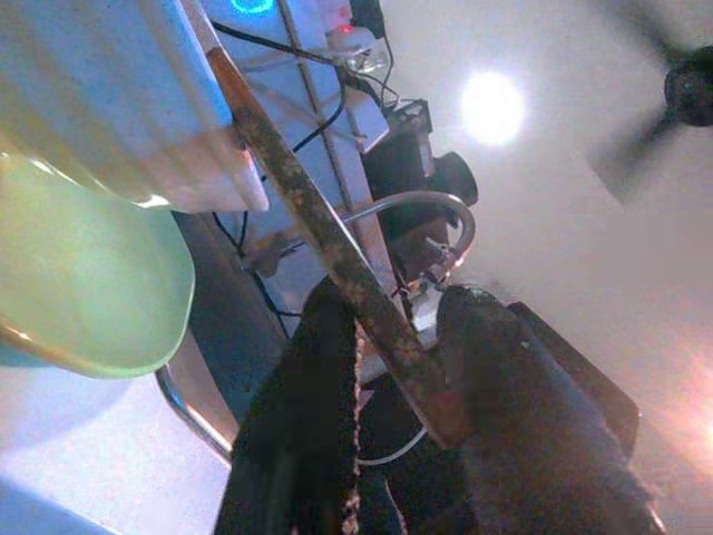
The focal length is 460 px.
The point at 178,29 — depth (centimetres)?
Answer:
The depth is 8cm.
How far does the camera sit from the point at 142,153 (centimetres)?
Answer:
11cm or so.
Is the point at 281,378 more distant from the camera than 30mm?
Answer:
Yes.
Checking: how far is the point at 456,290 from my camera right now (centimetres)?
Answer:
It's about 8cm away.
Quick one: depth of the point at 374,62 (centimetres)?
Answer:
66cm.
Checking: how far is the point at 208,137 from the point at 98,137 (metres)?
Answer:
0.03m or so.
